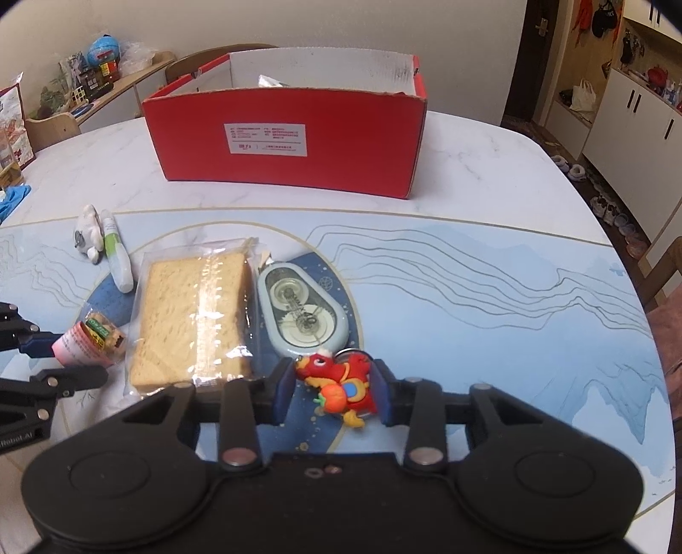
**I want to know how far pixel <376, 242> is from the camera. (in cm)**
26.8cm

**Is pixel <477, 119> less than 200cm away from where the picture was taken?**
Yes

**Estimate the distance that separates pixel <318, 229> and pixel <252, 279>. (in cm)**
8.2cm

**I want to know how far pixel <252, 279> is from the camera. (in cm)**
22.6cm

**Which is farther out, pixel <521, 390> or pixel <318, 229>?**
Pixel <318, 229>

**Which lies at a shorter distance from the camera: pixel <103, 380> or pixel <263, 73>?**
Pixel <103, 380>

